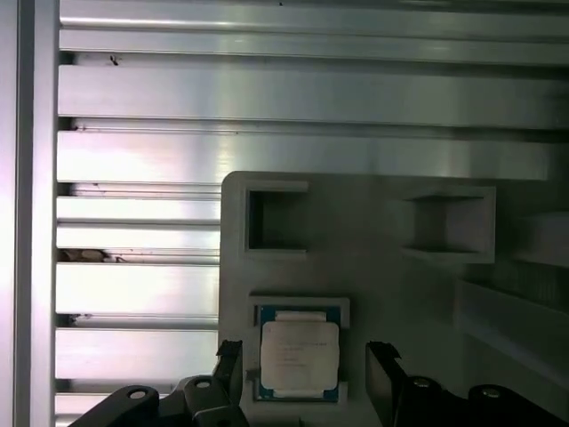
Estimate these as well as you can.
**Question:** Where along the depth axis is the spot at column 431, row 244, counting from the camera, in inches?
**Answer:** approximately 8.2 inches

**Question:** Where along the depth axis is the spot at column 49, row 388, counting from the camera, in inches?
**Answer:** approximately 8.3 inches

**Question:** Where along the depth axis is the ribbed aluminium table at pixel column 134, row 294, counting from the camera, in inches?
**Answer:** approximately 8.3 inches

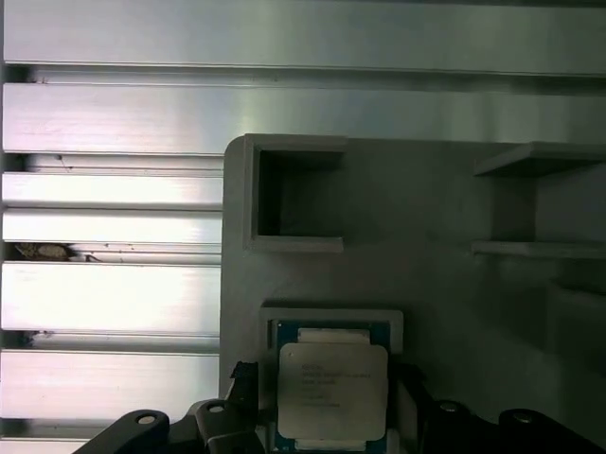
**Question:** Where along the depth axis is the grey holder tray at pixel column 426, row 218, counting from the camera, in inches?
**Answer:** approximately 6.3 inches

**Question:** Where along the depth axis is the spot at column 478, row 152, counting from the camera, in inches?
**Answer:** approximately 6.3 inches

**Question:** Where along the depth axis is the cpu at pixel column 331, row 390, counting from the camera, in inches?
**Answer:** approximately 5.7 inches

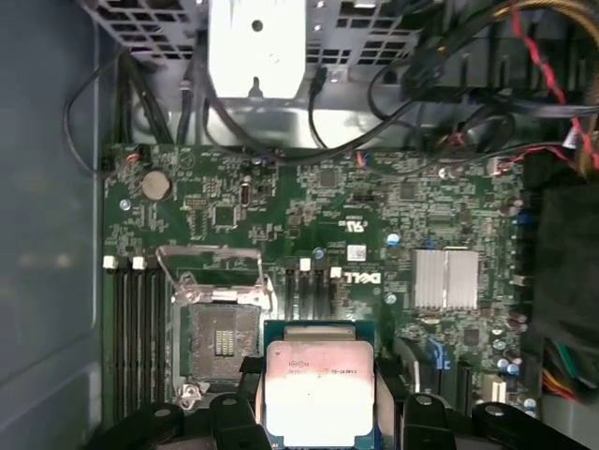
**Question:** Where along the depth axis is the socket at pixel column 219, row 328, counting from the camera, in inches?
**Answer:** approximately 10.6 inches

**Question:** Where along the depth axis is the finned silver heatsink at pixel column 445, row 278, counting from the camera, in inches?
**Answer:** approximately 10.4 inches

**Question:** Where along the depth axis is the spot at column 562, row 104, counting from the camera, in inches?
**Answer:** approximately 6.9 inches

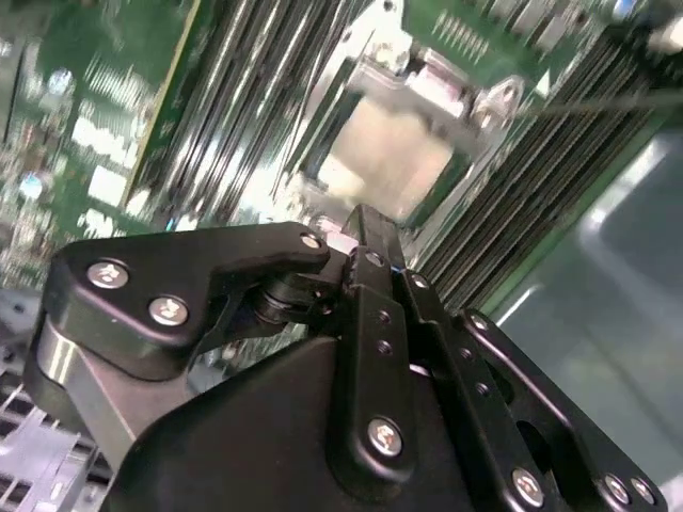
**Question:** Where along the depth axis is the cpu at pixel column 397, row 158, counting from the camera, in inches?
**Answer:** approximately 6.6 inches

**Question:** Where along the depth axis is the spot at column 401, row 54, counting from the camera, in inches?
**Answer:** approximately 6.0 inches

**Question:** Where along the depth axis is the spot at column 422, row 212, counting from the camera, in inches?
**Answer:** approximately 7.1 inches

